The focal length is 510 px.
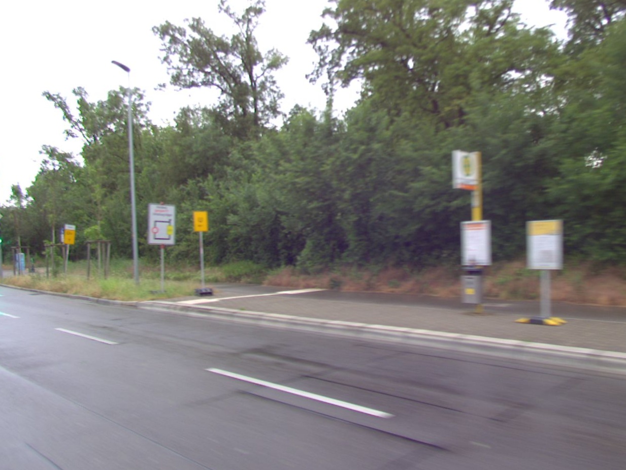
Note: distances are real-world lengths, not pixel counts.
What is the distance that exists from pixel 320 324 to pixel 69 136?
79527 mm

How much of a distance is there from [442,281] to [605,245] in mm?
4751

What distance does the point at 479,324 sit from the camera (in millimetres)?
8575

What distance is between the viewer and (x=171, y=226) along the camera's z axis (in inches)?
664

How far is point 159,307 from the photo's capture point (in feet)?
47.5

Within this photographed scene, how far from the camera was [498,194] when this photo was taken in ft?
48.4

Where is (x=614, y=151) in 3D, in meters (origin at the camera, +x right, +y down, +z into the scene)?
(8.31, -2.25, 13.26)

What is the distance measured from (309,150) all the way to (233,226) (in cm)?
1077

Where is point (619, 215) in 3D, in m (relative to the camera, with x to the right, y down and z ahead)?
(7.87, -0.50, 12.33)

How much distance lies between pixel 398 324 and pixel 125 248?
3154cm

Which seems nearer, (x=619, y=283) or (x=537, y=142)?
(x=619, y=283)

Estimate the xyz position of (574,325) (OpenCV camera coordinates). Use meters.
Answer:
(4.46, 1.50, 8.20)

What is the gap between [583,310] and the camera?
36.5ft

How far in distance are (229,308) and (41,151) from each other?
6671cm

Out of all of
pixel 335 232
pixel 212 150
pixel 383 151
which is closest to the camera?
pixel 383 151

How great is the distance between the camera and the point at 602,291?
1169cm

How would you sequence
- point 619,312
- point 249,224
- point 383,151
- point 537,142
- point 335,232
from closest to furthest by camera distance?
point 619,312 < point 537,142 < point 383,151 < point 335,232 < point 249,224

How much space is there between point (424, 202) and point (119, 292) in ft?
34.9

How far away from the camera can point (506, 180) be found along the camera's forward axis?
14323mm

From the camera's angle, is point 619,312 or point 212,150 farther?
point 212,150

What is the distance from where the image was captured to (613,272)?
12732 mm

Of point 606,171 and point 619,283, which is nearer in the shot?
point 619,283

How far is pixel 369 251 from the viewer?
18.3m
